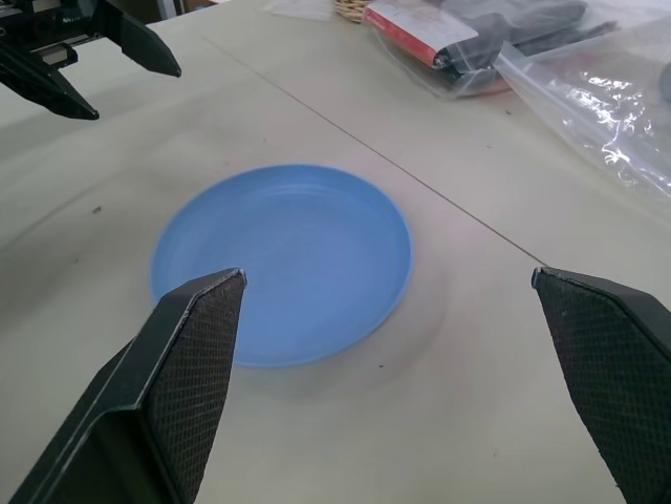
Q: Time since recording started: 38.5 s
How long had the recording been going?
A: 38.5 s
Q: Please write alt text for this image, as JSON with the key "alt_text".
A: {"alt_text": "Blue round plate on a pale table, seen between dark gripper jaws, with plastic bags behind it"}
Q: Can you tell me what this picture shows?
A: A blue plate sits on a pale tabletop between the dark jaws of a gripper, with another black gripper at the upper left and clear plastic bags at the back.
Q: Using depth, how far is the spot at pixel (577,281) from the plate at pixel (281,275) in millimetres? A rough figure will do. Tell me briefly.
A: Roughly 245 mm.
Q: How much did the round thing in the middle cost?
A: Can't tell from the photo.
